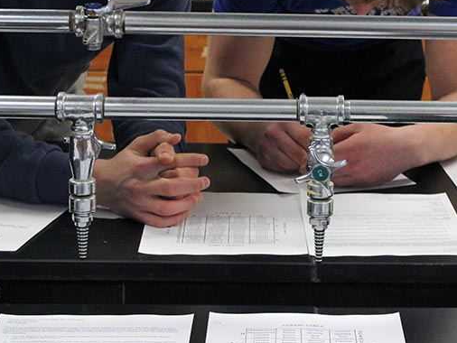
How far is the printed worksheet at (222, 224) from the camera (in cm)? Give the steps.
Endpoints: (145, 226), (305, 225)
Actual span ≈ 22.2 cm
Span in pixels = √((305 - 145)² + (226 - 225)²) = 160 px
Focal length ≈ 1040 px
Distance from the camera = focal length · actual span / span in pixels = 1040 · 22.2 / 160 = 144.3 cm
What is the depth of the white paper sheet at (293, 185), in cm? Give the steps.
Endpoints: (231, 154), (414, 184)
Actual span ≈ 29.4 cm
Span in pixels = √((414 - 231)² + (184 - 154)²) = 185 px
Distance from the camera = focal length · actual span / span in pixels = 1040 · 29.4 / 185 = 165.3 cm
